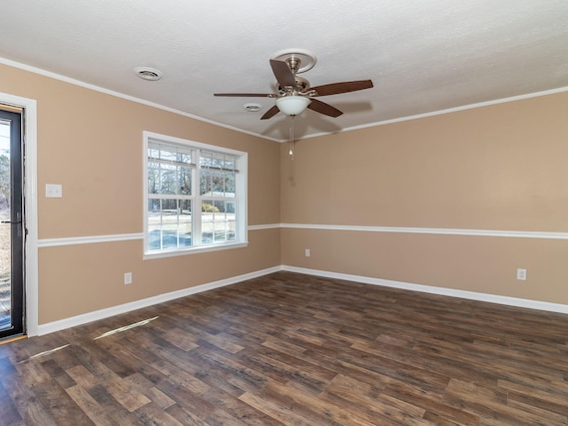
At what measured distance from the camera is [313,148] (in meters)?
5.30

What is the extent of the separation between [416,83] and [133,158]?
10.5 feet

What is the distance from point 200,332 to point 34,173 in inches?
83.2

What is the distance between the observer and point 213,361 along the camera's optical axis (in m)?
2.33

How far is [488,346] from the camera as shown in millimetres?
2633

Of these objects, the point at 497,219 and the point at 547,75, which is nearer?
the point at 547,75

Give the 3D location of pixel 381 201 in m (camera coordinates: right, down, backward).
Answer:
(1.47, -0.18, -4.66)

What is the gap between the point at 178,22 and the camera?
2.10m

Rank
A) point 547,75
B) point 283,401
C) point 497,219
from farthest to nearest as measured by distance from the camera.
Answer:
point 497,219, point 547,75, point 283,401

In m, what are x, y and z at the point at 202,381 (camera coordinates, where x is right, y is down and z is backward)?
(-0.56, 1.15, -2.06)

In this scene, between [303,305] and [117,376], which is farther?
[303,305]

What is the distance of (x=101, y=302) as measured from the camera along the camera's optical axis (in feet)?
10.4

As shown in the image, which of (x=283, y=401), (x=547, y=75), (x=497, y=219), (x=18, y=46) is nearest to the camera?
(x=283, y=401)

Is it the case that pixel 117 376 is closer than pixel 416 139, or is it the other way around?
pixel 117 376

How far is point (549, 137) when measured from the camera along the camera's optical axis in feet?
11.5

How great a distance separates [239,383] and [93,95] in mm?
3113

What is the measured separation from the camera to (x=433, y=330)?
296 cm

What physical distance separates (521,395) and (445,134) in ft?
10.3

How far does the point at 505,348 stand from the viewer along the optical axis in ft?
8.52

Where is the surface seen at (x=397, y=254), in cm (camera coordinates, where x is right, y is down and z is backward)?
(165, 61, -451)

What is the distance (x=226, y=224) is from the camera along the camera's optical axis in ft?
15.9

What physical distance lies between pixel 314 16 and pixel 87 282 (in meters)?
3.19

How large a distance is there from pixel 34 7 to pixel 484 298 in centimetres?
511
